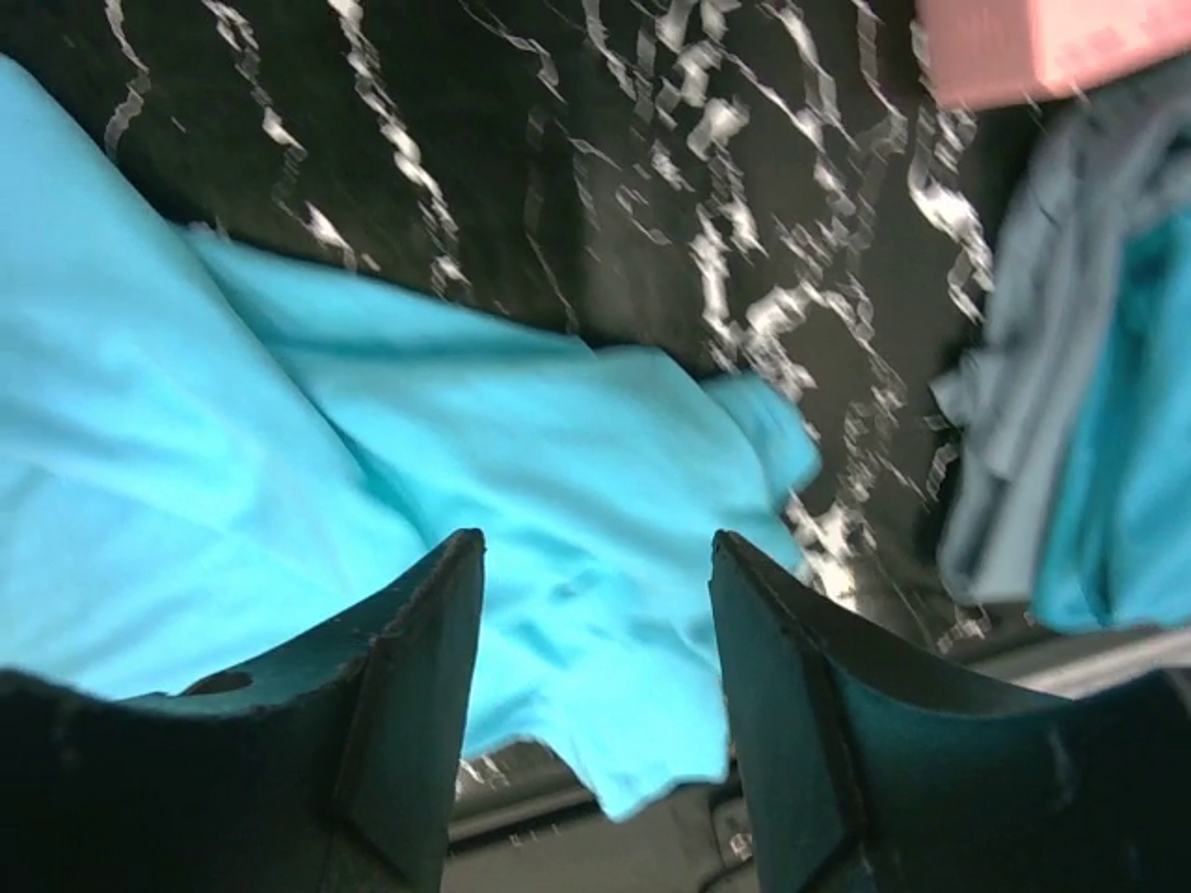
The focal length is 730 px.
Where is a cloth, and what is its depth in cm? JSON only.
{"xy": [1110, 172], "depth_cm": 26.5}
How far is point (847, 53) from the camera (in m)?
0.265
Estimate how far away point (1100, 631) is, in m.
0.417
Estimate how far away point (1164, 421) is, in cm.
27.9
